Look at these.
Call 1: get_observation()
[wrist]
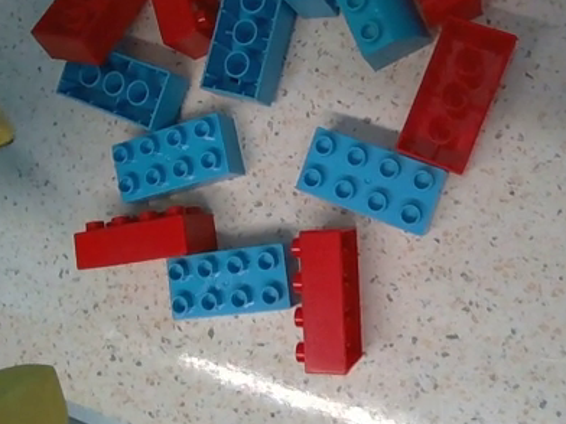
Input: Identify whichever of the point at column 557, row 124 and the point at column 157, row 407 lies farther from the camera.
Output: point at column 157, row 407
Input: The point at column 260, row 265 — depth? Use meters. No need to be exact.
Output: 0.27
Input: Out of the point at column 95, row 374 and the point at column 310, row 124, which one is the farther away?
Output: point at column 95, row 374
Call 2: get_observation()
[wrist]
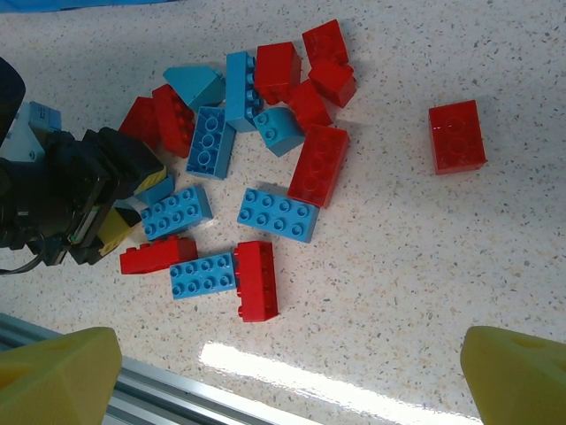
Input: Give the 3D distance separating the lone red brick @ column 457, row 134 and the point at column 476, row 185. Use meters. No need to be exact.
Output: 0.04
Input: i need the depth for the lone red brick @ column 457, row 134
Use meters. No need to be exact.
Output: 0.25
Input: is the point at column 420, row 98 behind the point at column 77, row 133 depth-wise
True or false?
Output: False.
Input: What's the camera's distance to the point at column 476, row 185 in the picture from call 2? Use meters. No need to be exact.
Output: 0.26
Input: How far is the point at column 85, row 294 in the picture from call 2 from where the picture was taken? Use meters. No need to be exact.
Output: 0.37
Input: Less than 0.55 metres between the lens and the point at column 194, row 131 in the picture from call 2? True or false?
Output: True.
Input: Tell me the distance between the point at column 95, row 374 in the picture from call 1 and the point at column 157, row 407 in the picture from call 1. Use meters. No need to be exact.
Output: 0.04
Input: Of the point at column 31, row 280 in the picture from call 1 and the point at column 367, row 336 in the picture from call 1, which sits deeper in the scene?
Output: point at column 31, row 280 in the picture from call 1
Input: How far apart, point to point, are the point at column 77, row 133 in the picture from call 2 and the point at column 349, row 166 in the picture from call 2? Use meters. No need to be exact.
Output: 0.32
